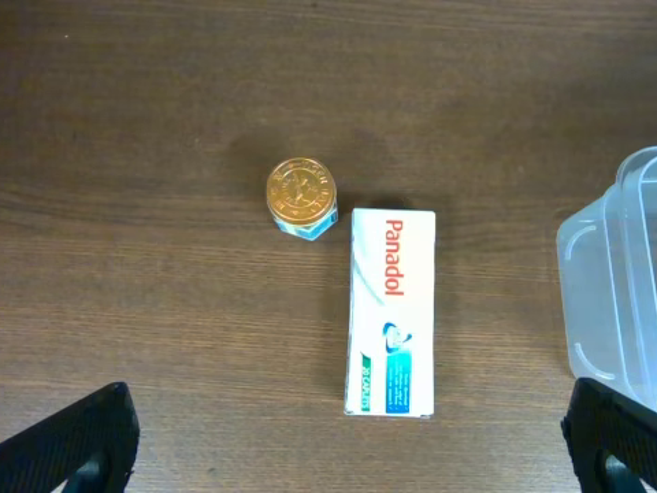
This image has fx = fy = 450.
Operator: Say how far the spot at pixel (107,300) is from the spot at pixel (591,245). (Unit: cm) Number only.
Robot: 30.8
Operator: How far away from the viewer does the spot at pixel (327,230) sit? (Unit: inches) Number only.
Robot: 11.8
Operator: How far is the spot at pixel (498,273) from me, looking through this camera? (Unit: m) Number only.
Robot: 0.289
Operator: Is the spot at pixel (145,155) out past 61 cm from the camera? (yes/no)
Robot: No.
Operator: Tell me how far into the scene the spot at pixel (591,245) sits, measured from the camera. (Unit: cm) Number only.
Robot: 25.7
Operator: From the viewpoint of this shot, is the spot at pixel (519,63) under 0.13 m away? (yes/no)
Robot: No.
